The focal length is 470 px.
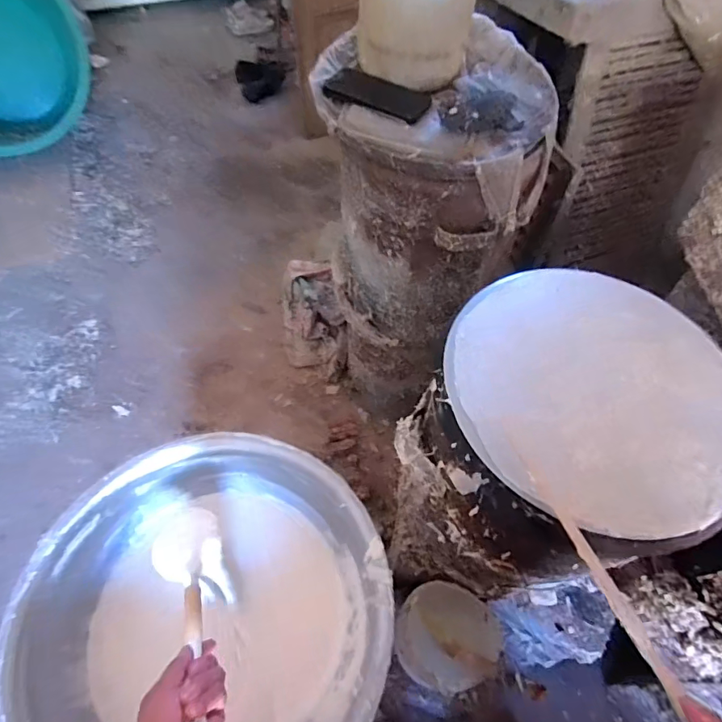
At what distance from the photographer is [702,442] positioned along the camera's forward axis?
20.81 inches

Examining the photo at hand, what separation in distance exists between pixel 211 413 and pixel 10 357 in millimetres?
713

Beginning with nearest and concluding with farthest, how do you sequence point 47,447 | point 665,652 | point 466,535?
point 466,535 < point 665,652 < point 47,447

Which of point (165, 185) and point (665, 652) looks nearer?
point (665, 652)

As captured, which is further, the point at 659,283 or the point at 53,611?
the point at 659,283

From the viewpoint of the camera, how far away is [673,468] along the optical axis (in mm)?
512

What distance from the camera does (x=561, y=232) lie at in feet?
3.823

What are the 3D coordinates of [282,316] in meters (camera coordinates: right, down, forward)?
(-0.280, -0.154, 1.689)

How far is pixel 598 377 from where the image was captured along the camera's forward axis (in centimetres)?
56.1

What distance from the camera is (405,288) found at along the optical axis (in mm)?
944

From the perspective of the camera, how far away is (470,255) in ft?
2.823

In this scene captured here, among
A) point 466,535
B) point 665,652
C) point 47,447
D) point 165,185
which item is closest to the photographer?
point 466,535

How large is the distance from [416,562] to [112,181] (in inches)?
80.24

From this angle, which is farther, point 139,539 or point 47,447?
point 47,447

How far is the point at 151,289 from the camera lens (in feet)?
5.754

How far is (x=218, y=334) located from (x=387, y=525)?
2.889 ft

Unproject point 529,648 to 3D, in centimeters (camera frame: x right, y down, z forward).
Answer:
(36.4, 62.1, 99.3)

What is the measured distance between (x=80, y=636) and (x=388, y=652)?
47.2 centimetres

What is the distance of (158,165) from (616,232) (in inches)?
75.02

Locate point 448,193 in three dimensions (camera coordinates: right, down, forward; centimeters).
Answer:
(13.7, -25.8, 73.3)

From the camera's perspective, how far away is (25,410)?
1493mm

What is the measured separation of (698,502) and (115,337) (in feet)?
5.555

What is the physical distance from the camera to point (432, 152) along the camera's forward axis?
0.727 m
